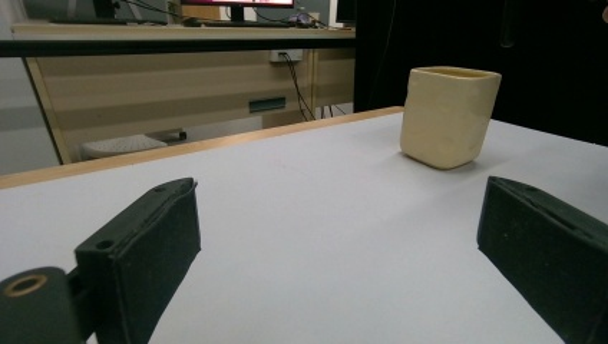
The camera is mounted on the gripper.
distance camera to the cup at (449, 113) (centimetres): 34.2
distance camera to the spot at (124, 82) (centimetres): 122.4
distance camera to the spot at (234, 201) (centimetres): 30.3
